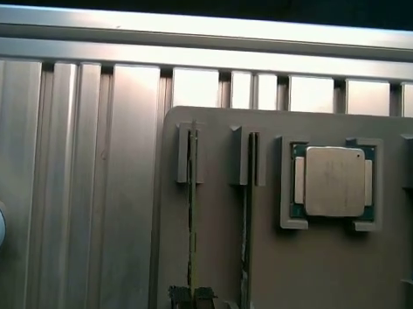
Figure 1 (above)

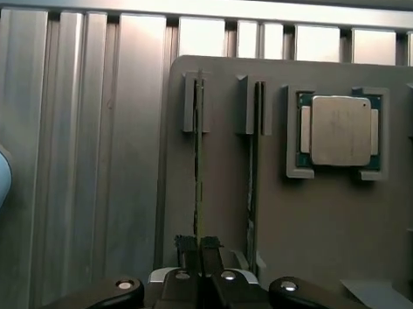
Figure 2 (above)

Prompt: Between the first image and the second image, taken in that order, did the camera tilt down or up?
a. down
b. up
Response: a

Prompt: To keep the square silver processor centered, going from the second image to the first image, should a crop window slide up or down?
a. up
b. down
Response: b

